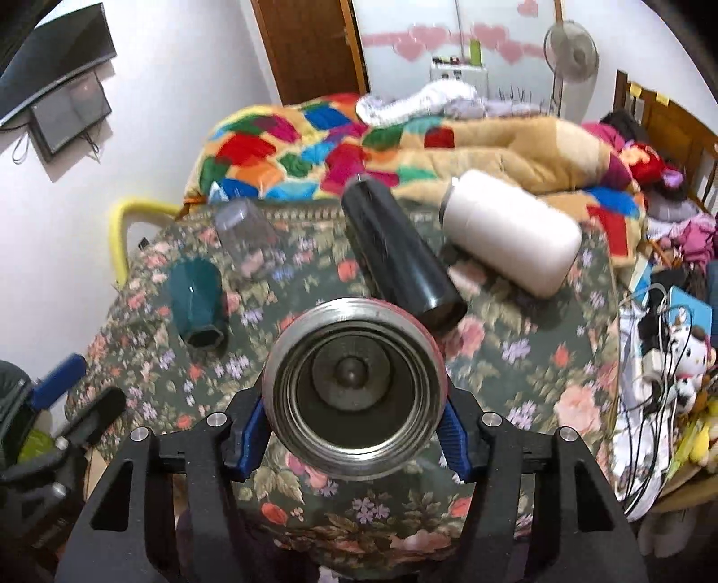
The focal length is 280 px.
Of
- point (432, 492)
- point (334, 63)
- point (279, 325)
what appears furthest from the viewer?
point (334, 63)

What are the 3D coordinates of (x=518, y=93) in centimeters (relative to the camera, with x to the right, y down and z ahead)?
(117.3, -142.2, 126.9)

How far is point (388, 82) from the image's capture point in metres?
1.530

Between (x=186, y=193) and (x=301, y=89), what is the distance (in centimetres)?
215.3

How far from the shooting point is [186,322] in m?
0.246

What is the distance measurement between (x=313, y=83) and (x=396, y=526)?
2925mm

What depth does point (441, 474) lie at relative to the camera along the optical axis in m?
0.170

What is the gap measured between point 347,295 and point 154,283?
0.393m

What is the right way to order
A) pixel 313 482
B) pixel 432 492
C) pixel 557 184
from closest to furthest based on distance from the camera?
pixel 432 492 < pixel 313 482 < pixel 557 184

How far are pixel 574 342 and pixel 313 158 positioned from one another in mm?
740

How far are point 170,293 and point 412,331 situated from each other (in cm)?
28.5

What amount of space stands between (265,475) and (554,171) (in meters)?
0.703

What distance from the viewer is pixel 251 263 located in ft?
1.065

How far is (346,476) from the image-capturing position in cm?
8.3

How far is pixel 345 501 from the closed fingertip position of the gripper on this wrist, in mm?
129

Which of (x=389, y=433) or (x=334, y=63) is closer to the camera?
(x=389, y=433)

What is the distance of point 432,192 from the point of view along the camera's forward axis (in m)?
0.486

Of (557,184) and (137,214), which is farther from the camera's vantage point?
(137,214)

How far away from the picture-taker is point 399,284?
21.4 centimetres

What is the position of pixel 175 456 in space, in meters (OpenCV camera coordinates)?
(-0.050, 0.046, 0.058)

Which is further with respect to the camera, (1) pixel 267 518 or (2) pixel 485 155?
(2) pixel 485 155

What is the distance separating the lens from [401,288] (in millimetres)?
211

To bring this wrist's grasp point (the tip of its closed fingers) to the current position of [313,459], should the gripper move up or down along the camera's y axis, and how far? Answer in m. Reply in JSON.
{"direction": "down", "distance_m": 0.019}

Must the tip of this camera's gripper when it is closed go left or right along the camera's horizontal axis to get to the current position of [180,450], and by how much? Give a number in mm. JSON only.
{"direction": "left", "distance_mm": 51}

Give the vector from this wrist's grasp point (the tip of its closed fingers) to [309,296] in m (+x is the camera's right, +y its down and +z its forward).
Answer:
(-0.045, -0.037, 0.164)

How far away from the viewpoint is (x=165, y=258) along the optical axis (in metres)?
0.553

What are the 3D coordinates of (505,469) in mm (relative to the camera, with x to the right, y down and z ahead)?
(39, 43, 51)
